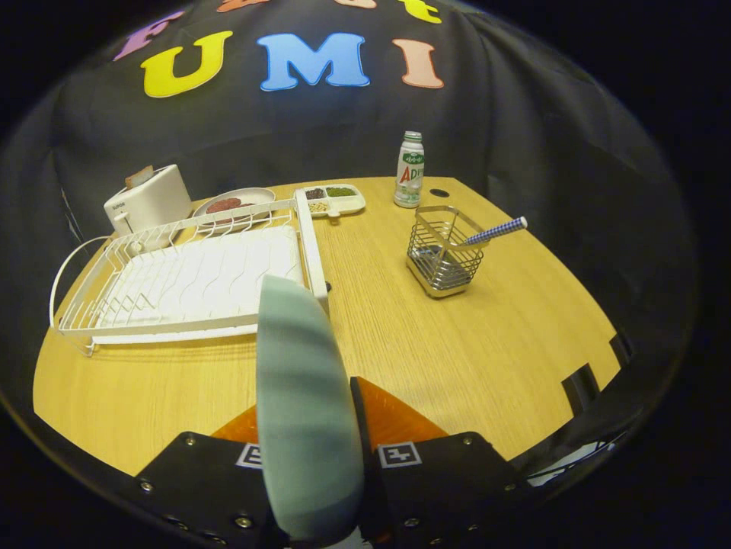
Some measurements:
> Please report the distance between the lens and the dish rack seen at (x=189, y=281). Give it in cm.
Approximately 30.2 cm
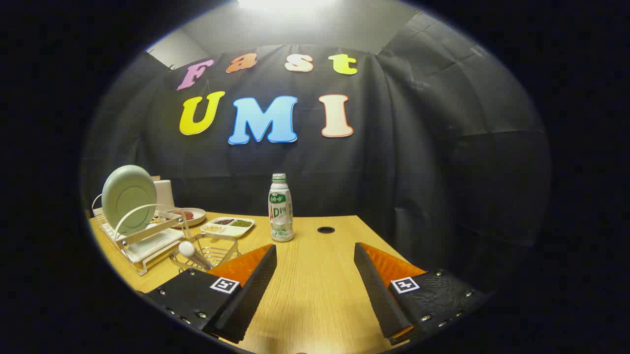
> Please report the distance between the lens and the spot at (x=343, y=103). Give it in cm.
Approximately 78.8 cm
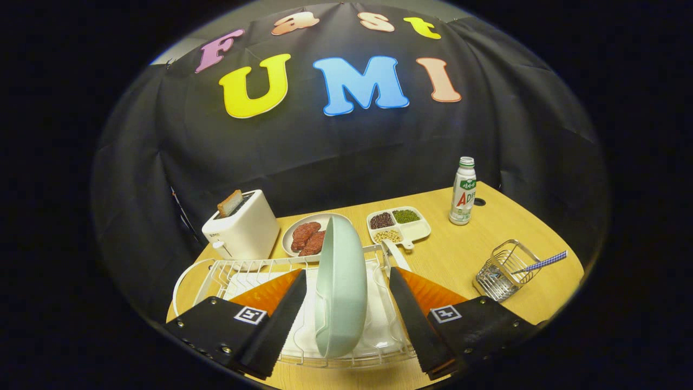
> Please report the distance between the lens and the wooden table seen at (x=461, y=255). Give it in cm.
Approximately 30.8 cm
